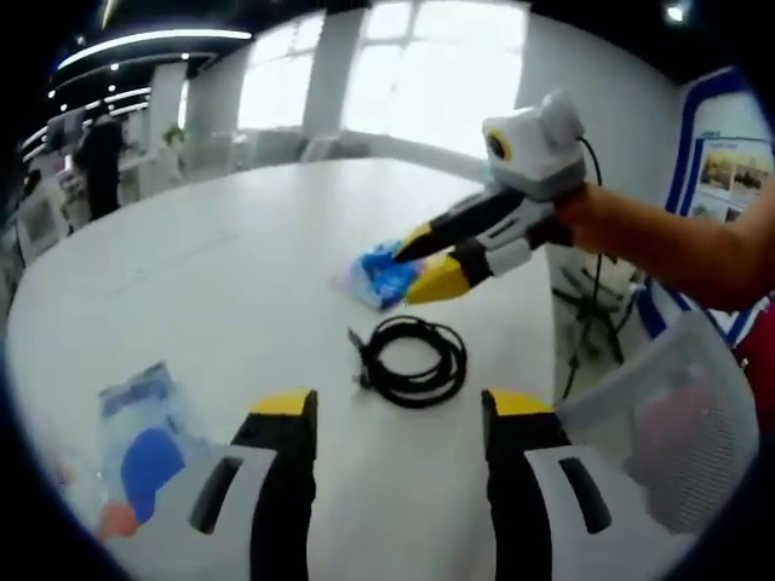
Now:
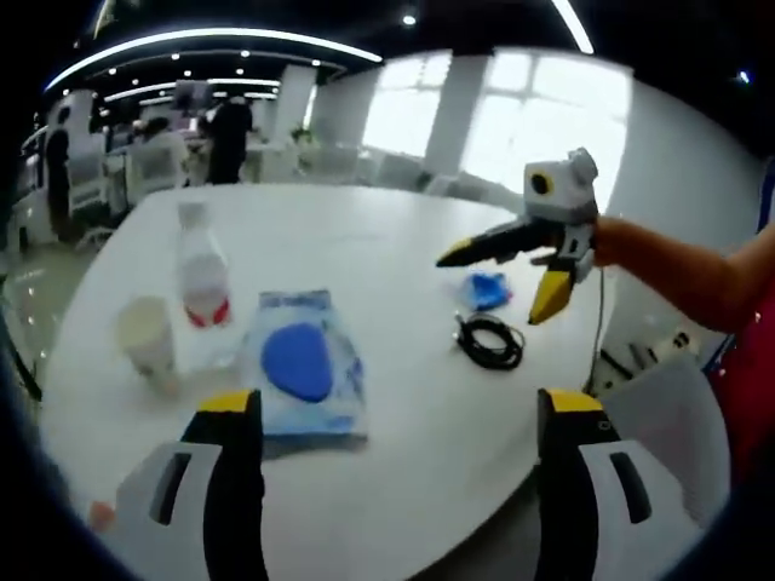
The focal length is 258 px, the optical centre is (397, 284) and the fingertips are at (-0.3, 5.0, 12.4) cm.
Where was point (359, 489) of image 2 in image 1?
out of view
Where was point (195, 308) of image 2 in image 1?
out of view
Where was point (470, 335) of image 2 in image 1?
[378, 363]
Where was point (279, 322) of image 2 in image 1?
[124, 435]
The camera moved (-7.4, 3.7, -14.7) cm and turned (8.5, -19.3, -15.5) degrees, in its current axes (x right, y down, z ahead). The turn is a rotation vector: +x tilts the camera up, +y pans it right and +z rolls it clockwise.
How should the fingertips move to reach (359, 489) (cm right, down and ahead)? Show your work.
Same point in image 1: out of view, so can't triangulate
Depth ≈ 16.2 cm
Right of the camera ≈ -3.2 cm
Down from the camera ≈ 17.2 cm
From the fingertips = (right, down, depth) − fingertips = (-3.2, 17.2, 16.2) − (-0.3, 5.0, 12.4) = (-2.9, 12.2, 3.8) cm
Between the fingers? no
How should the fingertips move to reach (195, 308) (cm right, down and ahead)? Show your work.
Same point in image 1: out of view, so can't triangulate
Depth ≈ 17.2 cm
Right of the camera ≈ -17.6 cm
Down from the camera ≈ 2.1 cm
From the fingertips = (right, down, depth) − fingertips = (-17.6, 2.1, 17.2) − (-0.3, 5.0, 12.4) = (-17.3, -2.9, 4.8) cm
Between the fingers? no
